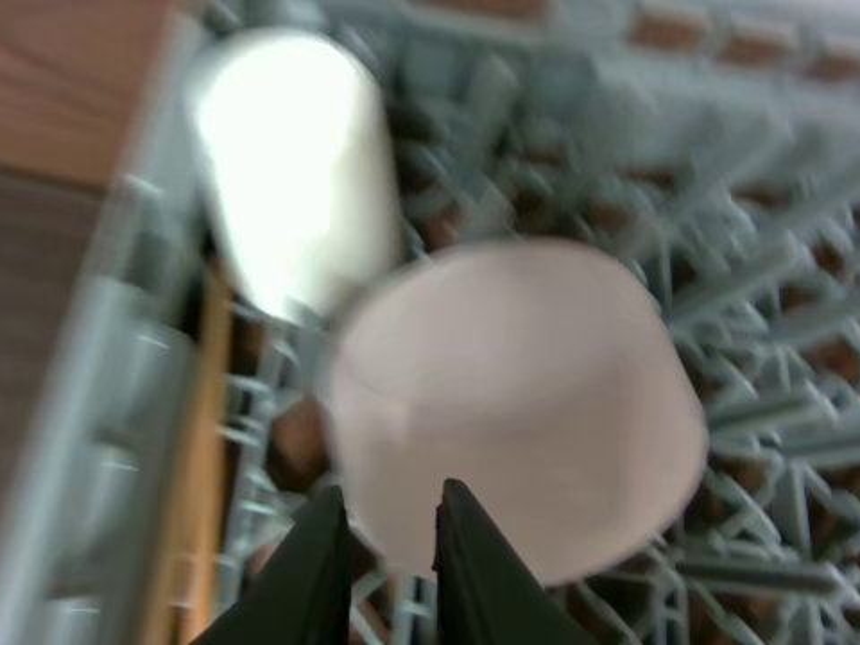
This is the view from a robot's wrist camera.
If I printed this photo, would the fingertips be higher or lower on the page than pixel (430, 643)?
higher

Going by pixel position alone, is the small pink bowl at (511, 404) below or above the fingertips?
above

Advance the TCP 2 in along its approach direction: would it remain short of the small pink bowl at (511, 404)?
yes

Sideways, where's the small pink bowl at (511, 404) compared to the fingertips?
right 4 cm

